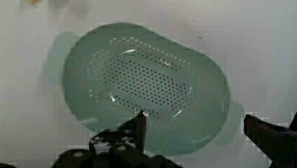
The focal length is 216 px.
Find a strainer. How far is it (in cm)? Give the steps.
Pixel: (147, 84)
Opposite edges: (65, 60), (226, 117)
Span in the image = sqrt((226 - 65)^2 + (117 - 60)^2) = 171 px
Physical span: about 20.0 cm
Distance = focal length * physical span / span in the image = 216 * 20.0 / 171 = 25.3 cm
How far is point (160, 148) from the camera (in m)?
0.264
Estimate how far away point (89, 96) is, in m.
0.250
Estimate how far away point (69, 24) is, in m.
0.243
